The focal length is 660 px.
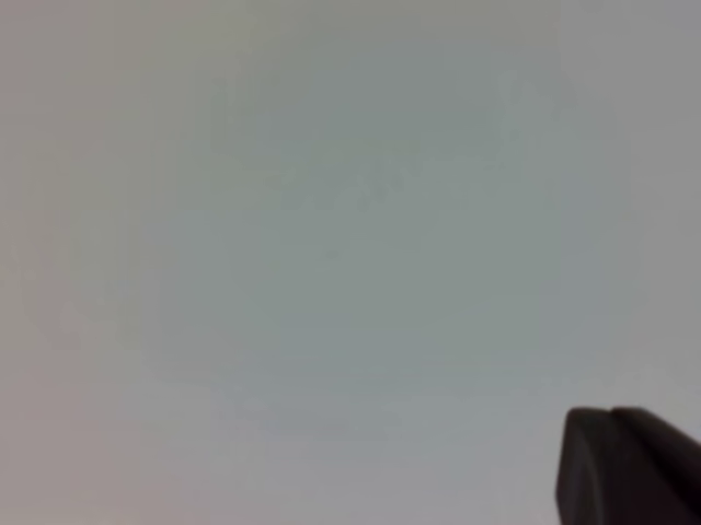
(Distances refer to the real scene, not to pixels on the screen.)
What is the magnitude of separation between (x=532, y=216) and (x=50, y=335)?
393mm

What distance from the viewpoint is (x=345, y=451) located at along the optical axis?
56.6 centimetres

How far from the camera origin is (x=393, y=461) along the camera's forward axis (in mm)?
570

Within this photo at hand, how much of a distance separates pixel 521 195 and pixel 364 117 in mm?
131

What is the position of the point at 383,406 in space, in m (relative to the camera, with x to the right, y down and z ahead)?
(0.038, 0.103, 0.553)

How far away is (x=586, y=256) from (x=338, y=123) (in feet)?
0.70

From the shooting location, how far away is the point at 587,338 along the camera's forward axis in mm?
527

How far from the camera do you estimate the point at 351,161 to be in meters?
0.50

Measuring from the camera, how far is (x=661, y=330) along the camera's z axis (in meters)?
0.52

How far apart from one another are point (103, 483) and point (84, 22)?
0.39m

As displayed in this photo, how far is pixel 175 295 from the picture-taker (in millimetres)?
532

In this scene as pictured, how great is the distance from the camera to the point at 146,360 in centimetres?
55.0

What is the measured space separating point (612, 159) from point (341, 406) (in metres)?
0.28

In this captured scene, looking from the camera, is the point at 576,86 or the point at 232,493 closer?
the point at 576,86

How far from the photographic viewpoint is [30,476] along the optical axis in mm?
598

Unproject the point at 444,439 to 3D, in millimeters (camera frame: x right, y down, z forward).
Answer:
(88, 131, 558)

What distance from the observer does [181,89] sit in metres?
0.49

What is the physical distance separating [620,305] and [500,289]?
9.3 centimetres

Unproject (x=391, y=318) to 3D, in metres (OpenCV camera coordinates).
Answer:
(0.042, 0.029, 0.529)
